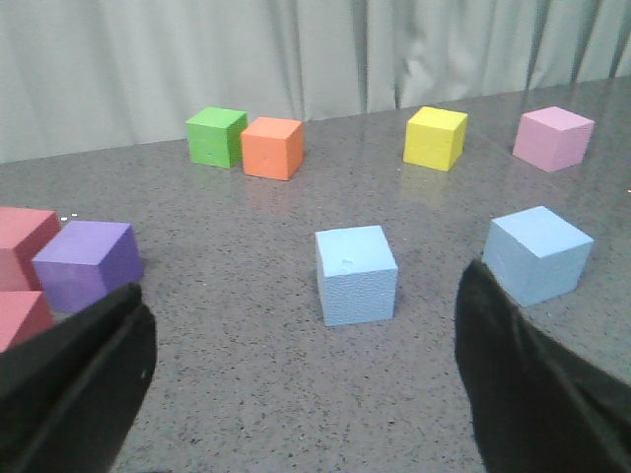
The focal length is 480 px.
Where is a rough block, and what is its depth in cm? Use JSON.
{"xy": [356, 274], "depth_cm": 38.7}
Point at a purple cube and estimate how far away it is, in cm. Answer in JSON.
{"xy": [86, 264], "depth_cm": 40.2}
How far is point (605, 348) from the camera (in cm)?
39.1
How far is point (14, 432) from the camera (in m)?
0.063
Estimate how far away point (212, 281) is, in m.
0.470
